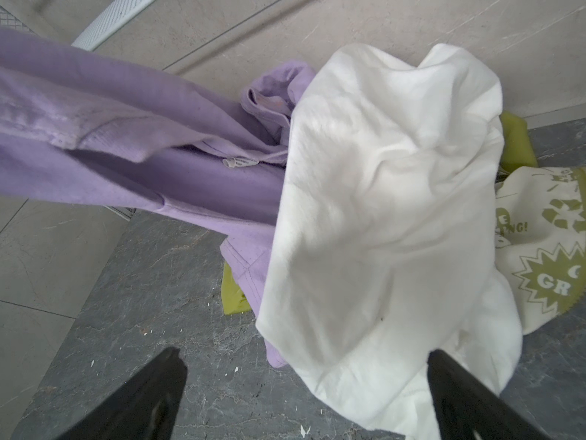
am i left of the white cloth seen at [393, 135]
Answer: Yes
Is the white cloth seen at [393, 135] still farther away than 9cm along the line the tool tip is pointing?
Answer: Yes
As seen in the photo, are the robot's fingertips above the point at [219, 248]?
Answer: No
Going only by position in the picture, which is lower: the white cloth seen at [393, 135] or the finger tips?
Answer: The finger tips
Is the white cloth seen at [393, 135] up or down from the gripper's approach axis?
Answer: Up
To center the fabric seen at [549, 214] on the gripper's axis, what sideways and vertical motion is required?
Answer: 19.5cm right; 0.1cm up
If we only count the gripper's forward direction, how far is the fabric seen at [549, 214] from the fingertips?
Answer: Approximately 11.3cm
